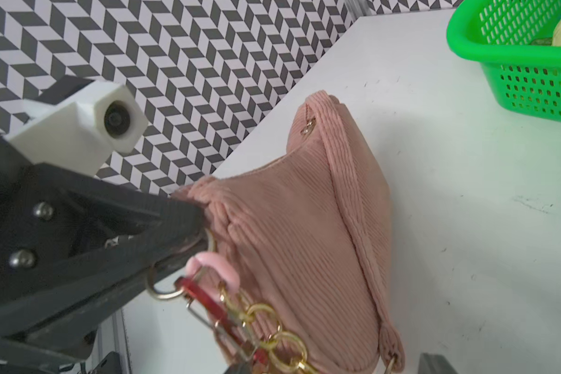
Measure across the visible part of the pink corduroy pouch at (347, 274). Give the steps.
Actual size ≈ 14.5 cm
Endpoints: (268, 163), (404, 354)
Apparent size = √((404 - 268)² + (354 - 163)²) = 234 px
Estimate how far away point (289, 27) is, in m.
0.634
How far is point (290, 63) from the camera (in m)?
0.659
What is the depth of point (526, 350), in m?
0.206
